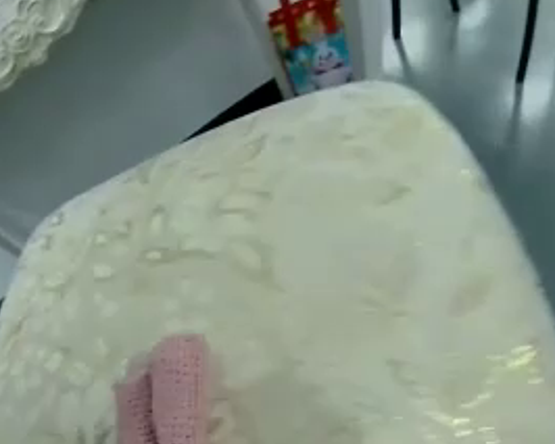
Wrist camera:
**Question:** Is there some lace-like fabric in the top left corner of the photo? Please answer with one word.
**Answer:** Yes

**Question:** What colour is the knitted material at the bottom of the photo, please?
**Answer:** The knitted material is pink.

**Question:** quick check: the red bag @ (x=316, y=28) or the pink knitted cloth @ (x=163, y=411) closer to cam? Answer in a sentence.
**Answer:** Pretty sure it's the pink knitted cloth.

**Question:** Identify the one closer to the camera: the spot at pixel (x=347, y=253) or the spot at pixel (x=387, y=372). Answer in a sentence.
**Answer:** That's the spot at pixel (x=387, y=372).

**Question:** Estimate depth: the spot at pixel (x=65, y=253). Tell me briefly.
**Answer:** Roughly 184 mm from the viewpoint.

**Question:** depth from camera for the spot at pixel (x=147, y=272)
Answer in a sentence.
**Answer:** That's 147 mm.

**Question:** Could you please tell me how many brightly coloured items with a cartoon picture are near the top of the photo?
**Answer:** Just one.

